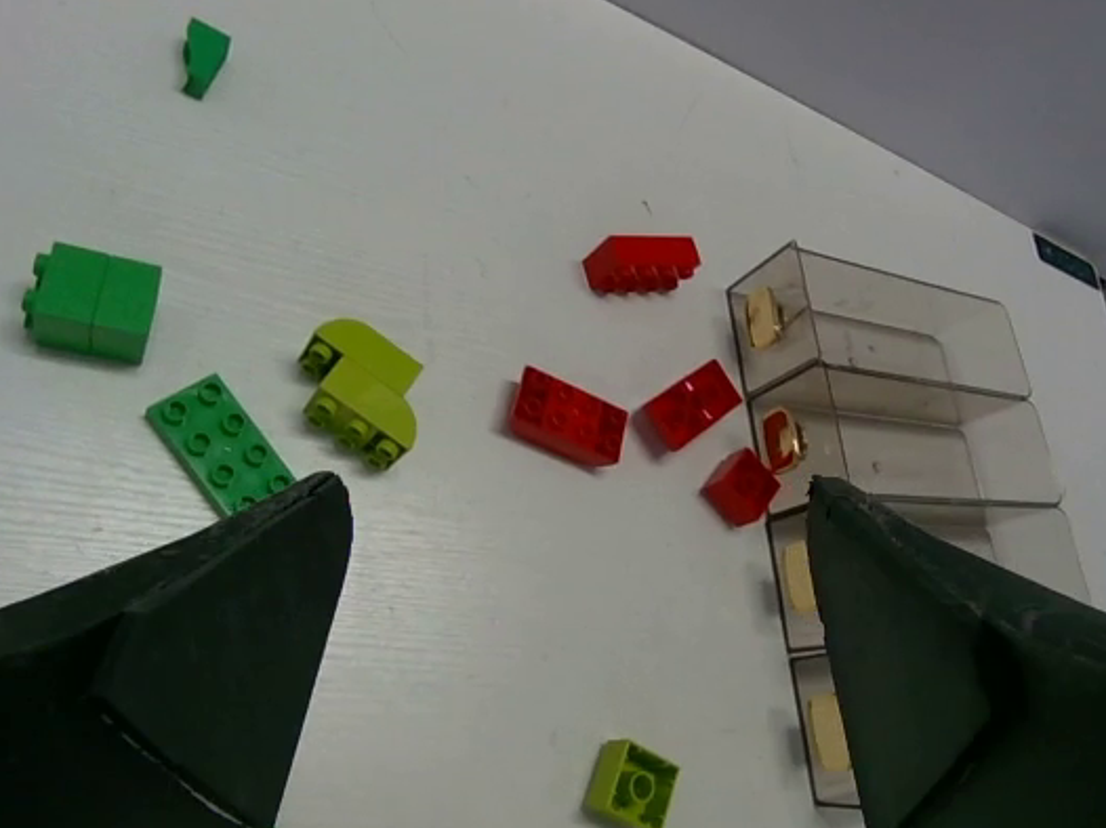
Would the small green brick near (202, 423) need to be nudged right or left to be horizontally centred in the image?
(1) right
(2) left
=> (1)
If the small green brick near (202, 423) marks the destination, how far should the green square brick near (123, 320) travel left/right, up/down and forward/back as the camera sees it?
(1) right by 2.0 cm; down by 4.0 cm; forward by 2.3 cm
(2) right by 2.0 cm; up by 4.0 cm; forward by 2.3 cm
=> (1)
